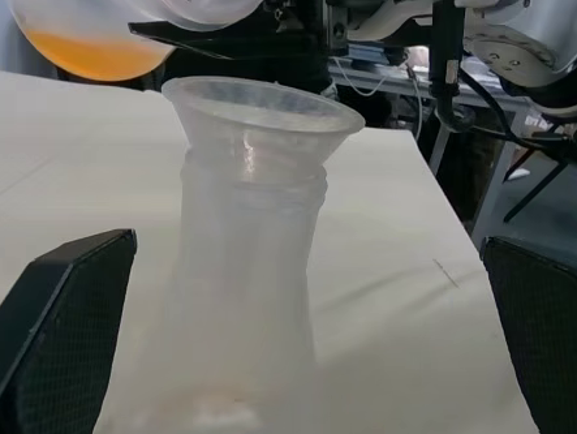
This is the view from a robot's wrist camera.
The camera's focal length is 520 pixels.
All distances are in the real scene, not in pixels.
### If I drew a straight line from the point at [417, 308] to the point at [547, 319], how long would it be?
0.283 meters.

### Assess if the point at [547, 319] is at a larger distance from the camera than the point at [400, 279].
No.

### How much distance separates the camera from the point at [417, 308]?
0.354 meters.

### How far away from the viewer does the point at [440, 293] sit?
0.380 meters.

